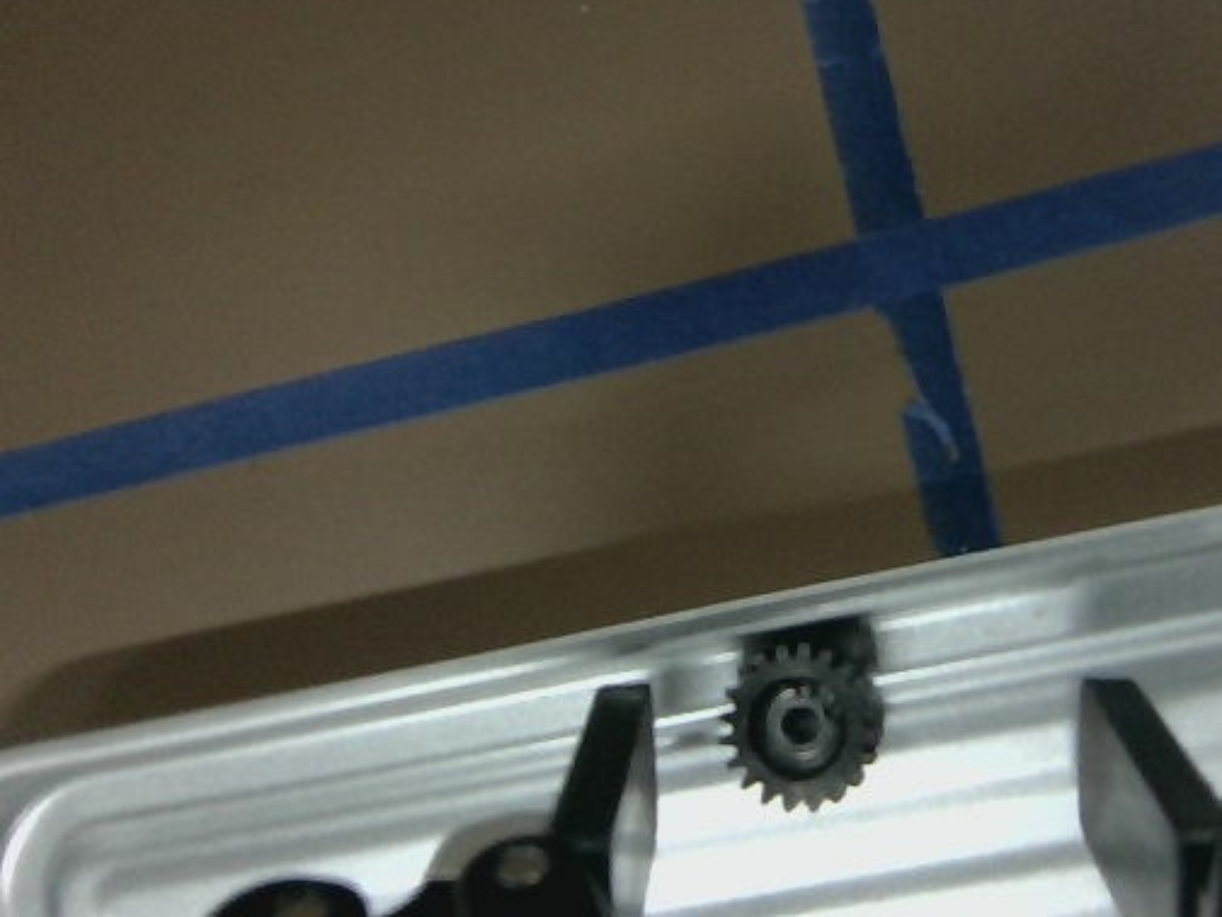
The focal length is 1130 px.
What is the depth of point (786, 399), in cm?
16.5
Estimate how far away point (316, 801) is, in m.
0.169
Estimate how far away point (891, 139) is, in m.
0.165
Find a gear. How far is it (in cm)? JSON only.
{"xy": [806, 716], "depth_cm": 15.3}
